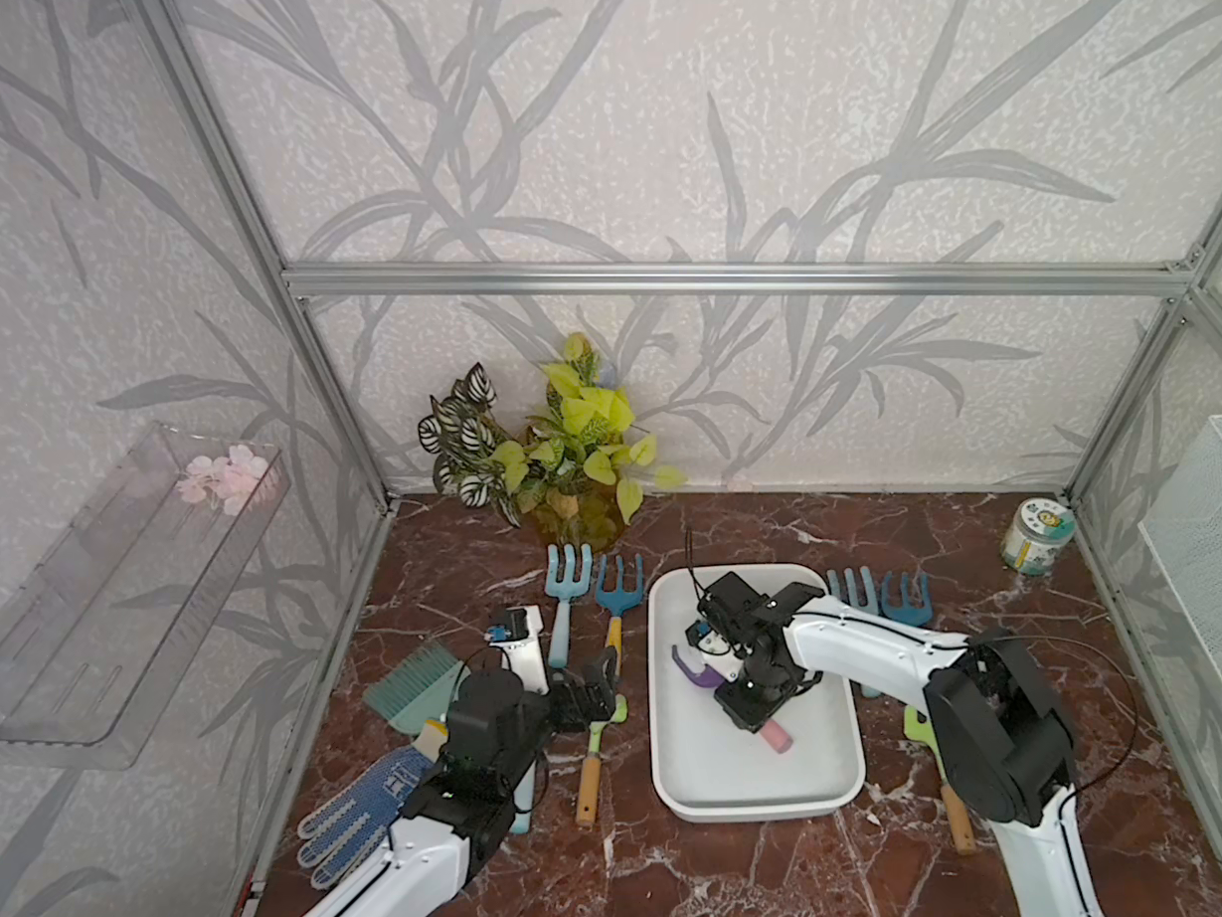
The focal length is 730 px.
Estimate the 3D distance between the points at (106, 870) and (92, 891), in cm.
2.0
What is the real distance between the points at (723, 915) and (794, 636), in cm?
35.1
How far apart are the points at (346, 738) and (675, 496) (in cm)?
60.6
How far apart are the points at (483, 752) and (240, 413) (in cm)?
58.7
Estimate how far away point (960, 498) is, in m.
1.222
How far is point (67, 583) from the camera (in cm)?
66.5
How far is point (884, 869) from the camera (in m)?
0.848
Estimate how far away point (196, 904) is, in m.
0.826
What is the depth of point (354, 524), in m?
1.213
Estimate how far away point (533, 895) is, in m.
0.827
